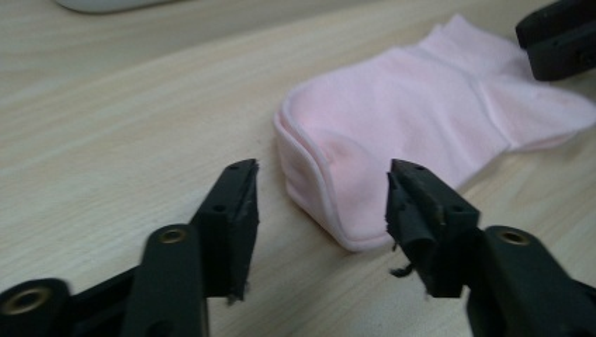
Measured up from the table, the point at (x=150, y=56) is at 0 centimeters.
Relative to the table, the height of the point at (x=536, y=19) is 3 centimeters.
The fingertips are 2 centimeters off the table.
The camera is 12 centimeters above the table.
